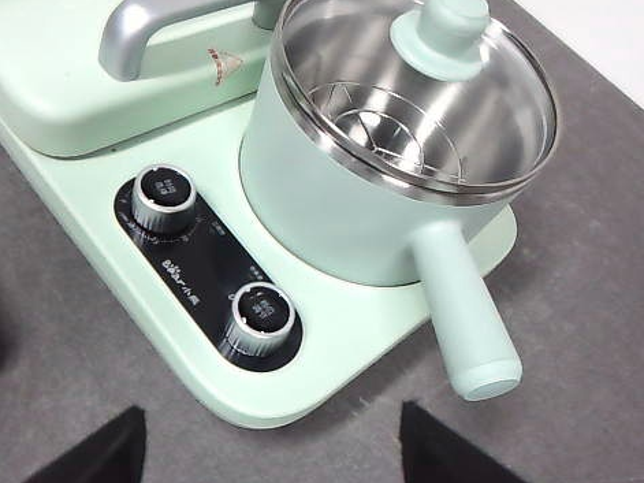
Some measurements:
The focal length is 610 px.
Prompt: Between saying the smooth matt mint knob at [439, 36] is on the photo's right and saying it is on the photo's left, which is the mistake, the first or the second?
Response: the second

Prompt: If you stood in front of the camera, facing it, which way, right or left, would you turn your head to look straight at the smooth matt mint knob?
Response: left

Prompt: Which of the gripper's sides, left or right, faces the lid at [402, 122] from the wrist camera's view?
Response: right

